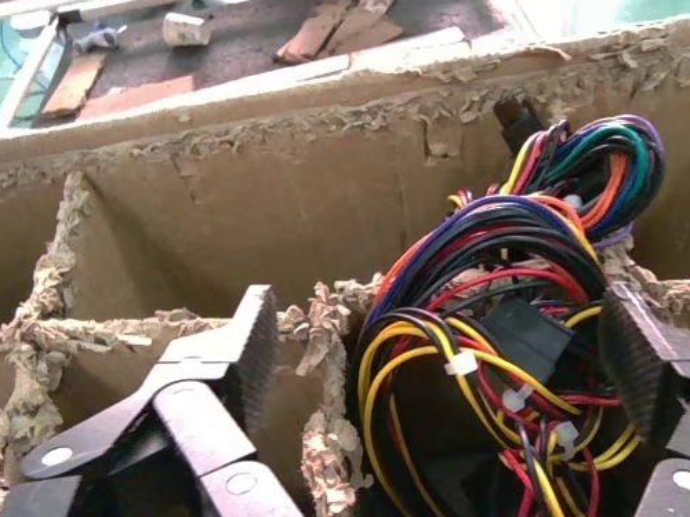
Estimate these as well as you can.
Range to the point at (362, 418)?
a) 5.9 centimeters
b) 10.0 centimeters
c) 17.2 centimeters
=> c) 17.2 centimeters
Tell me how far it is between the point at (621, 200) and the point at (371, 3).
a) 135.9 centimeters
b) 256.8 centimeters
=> a) 135.9 centimeters
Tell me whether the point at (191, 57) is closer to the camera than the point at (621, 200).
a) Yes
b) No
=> b) No
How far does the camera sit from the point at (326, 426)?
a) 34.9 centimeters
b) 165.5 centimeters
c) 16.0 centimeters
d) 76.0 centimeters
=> c) 16.0 centimeters
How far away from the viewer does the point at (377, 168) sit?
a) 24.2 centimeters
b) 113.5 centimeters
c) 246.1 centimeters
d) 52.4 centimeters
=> a) 24.2 centimeters
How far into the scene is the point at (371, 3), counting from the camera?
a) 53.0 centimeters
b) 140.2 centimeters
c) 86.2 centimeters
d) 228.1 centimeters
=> b) 140.2 centimeters
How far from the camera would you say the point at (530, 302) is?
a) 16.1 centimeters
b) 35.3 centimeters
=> a) 16.1 centimeters
